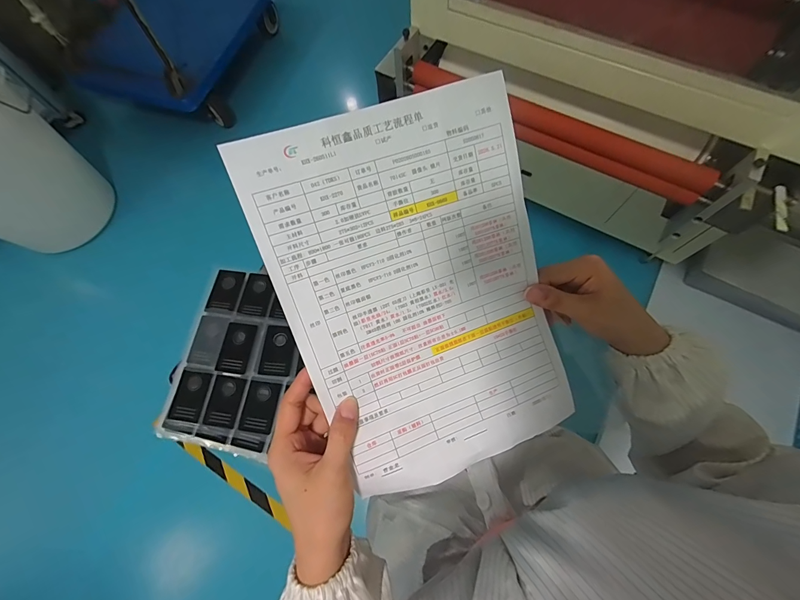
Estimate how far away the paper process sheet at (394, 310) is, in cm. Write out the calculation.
Edge pixels: (348, 111), (448, 480)
Actual span ≈ 30.4 cm
Span in the image = sqrt((448 - 348)^2 + (480 - 111)^2) = 382 px
Focal length ≈ 340 px
Depth = focal length * actual span / span in the image = 340 * 30.4 / 382 = 27.1 cm
